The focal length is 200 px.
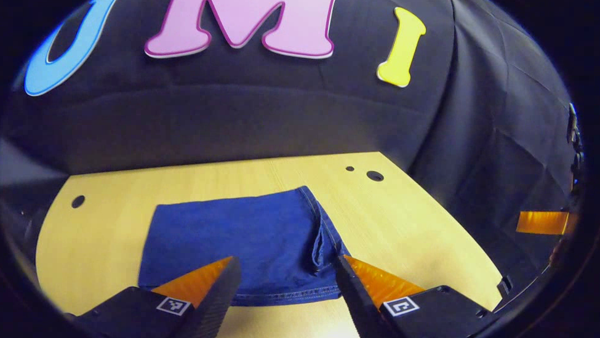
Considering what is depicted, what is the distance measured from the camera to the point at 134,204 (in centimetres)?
34.7

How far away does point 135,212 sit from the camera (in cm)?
32.8

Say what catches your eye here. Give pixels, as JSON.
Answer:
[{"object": "bench", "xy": [424, 237]}, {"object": "folded jeans", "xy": [239, 243]}]

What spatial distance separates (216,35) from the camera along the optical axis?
25.2 cm

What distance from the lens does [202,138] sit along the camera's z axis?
0.416 m

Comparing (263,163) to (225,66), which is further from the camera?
(263,163)

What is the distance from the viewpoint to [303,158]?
603mm

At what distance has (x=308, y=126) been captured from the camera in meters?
0.505

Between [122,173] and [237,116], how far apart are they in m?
0.419

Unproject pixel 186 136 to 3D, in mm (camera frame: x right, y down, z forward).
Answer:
(-261, -87, 394)

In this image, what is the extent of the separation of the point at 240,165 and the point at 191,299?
1.590ft

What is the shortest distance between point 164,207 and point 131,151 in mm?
186

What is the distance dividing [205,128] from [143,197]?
10.03 inches

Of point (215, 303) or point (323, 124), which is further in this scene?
point (323, 124)

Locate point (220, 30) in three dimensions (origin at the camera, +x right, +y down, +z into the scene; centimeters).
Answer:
(-13.7, -28.3, 24.6)

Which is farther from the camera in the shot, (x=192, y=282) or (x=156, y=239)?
(x=156, y=239)

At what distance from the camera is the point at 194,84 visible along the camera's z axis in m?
0.310

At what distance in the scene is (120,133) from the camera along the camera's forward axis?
0.301m
